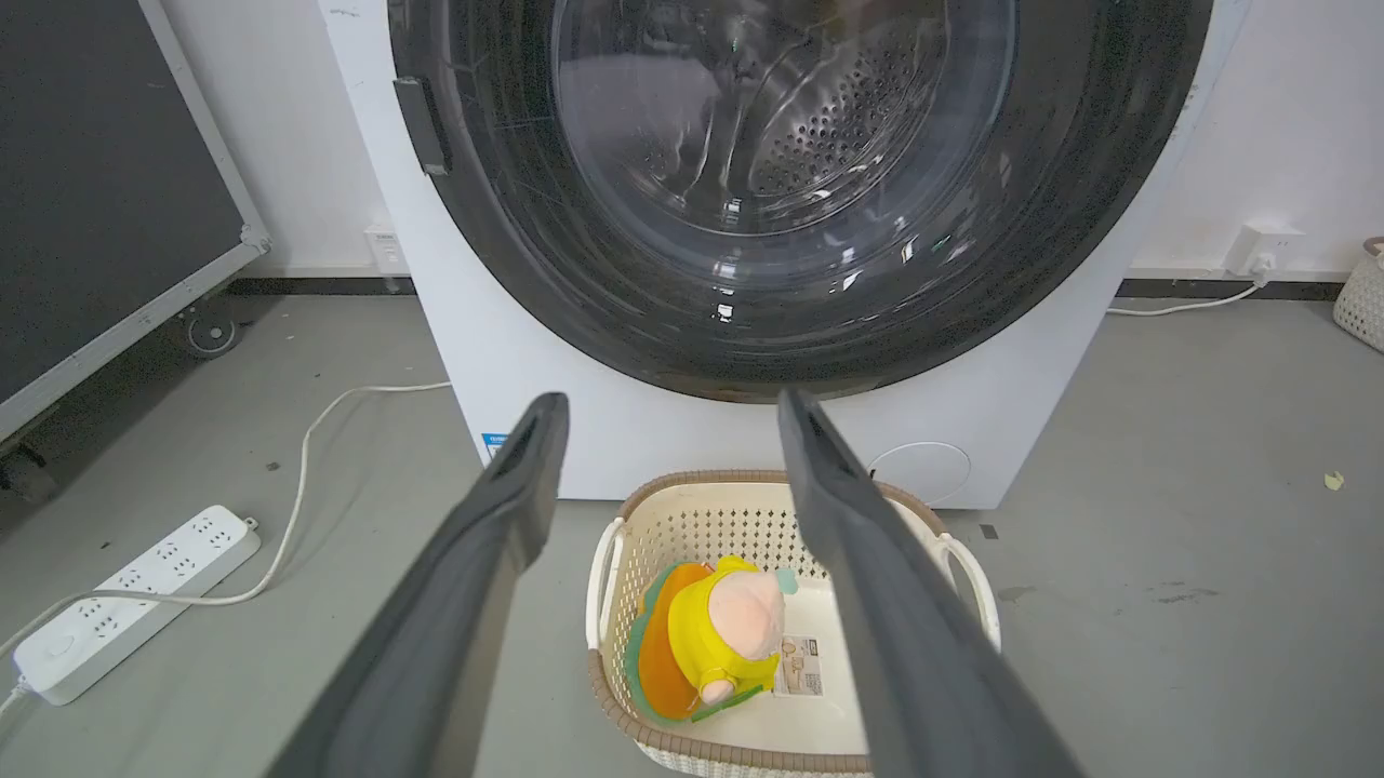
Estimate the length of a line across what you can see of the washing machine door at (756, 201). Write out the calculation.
Real size ~ 46.7 cm
Opposite edges: (442, 201), (1128, 201)
Size in the image = 1128 - 442 = 686 px
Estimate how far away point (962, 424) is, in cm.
52.4
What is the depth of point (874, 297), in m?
0.411
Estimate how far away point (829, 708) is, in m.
0.477
